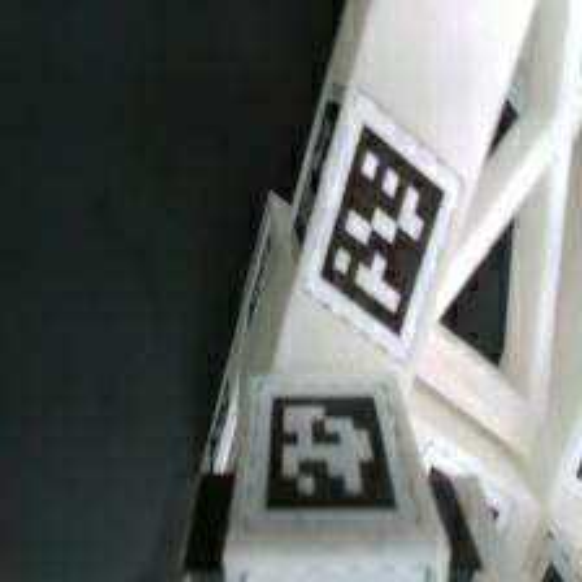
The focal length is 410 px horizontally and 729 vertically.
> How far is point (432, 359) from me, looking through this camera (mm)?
I'd estimate 107 mm.
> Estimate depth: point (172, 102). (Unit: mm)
Roughly 174 mm from the viewpoint.
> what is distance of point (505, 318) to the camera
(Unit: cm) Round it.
Somewhere near 20 cm.
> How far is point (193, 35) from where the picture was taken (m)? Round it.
Around 0.17 m.
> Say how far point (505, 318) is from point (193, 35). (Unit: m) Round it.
0.16 m
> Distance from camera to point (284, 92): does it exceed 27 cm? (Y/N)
N
